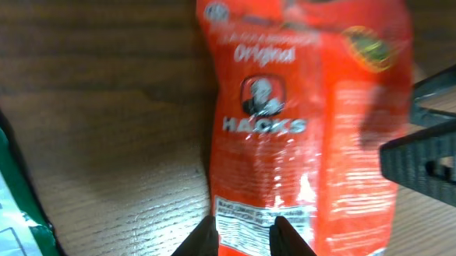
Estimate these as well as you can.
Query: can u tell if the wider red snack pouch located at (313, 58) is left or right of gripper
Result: Right.
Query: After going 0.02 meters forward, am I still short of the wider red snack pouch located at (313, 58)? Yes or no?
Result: Yes.
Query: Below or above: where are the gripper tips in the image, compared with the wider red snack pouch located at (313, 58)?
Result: Below.
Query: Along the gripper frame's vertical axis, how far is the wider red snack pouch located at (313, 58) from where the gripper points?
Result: 0.056 meters up.
